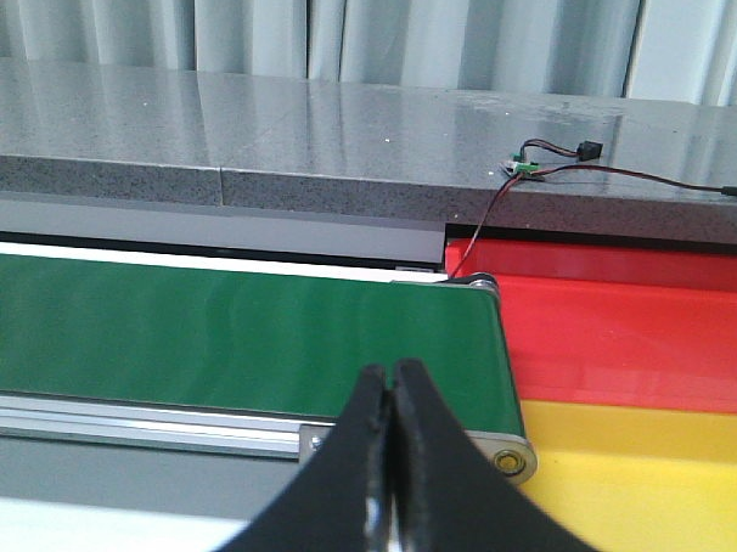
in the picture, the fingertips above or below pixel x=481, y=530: above
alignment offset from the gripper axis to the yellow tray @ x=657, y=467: 163 millimetres right, 187 millimetres down
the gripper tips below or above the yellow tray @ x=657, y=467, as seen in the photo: above
